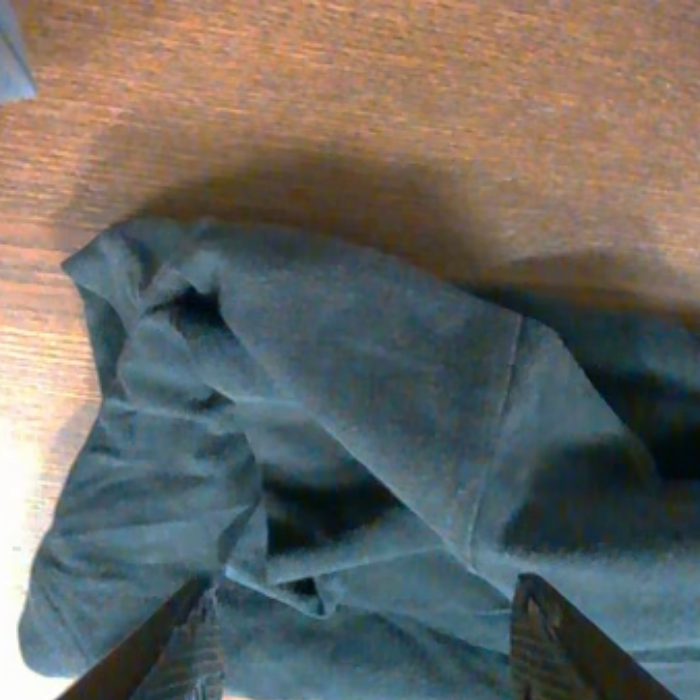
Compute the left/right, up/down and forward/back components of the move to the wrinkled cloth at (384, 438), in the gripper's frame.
right: 4 millimeters; down: 23 millimeters; forward: 85 millimeters
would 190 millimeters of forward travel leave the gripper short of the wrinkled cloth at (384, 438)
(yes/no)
no
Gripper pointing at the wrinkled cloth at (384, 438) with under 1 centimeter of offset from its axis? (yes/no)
no
